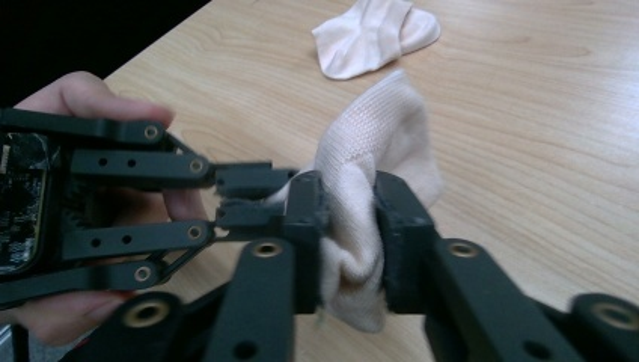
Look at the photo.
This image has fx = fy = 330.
Seen from the camera, the surface at (x=369, y=174) lies at a depth of 10.1 cm.
The surface at (x=119, y=230) lies at a distance from the surface at (x=574, y=98) of about 27.7 cm.
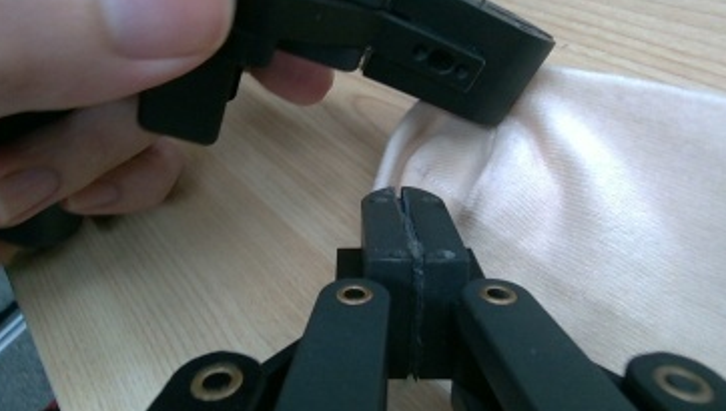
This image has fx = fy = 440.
Seen from the camera, the surface at (x=191, y=35) lies at a depth of 6.0 cm.
The surface at (x=43, y=249) lies at a distance from the surface at (x=666, y=403) of about 18.5 cm.
